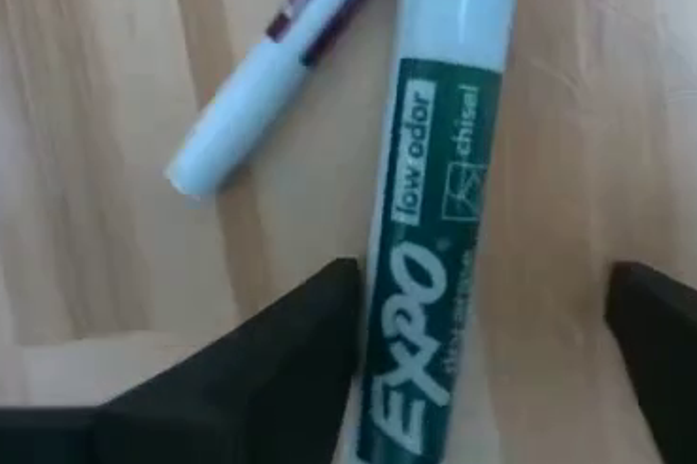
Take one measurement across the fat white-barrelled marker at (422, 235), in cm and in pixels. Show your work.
Physical size: about 1.4 cm
Edge pixels: (371, 229), (476, 243)
Apparent size = sqrt((476 - 371)^2 + (243 - 229)^2) = 106 px
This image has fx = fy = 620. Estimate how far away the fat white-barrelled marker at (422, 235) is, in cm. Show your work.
Distance = focal length * physical size / apparent size = 620 * 1.4 / 106 = 8.2 cm
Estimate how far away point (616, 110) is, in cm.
9.8
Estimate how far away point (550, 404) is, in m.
0.10
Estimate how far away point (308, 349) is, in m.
0.07
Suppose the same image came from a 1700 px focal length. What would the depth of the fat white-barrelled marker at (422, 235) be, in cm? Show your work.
Distance = focal length * physical size / apparent size = 1700 * 1.4 / 106 = 22.5 cm
